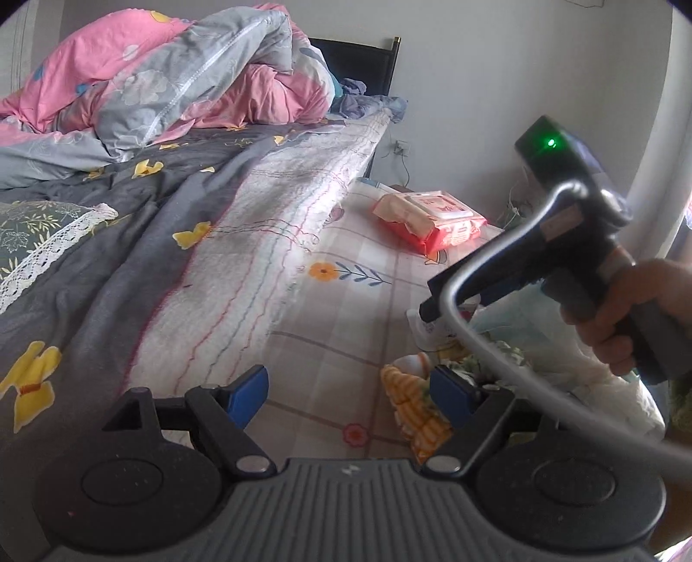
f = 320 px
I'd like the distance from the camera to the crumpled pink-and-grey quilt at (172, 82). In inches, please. 19.7in
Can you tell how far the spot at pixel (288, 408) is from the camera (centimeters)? 23.1cm
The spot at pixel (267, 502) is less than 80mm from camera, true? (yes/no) yes
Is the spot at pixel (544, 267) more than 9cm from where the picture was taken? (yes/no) yes
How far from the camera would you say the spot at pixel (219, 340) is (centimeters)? 19.5cm
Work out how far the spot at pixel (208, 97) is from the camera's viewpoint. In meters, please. 0.618m
